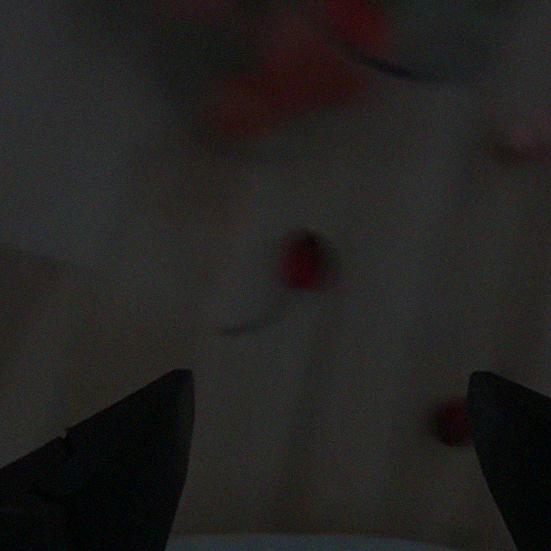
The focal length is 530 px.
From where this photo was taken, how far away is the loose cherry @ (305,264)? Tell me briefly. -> About 7.9 in from the camera.
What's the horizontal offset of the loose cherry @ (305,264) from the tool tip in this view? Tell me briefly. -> It comes to 0.1 in left.
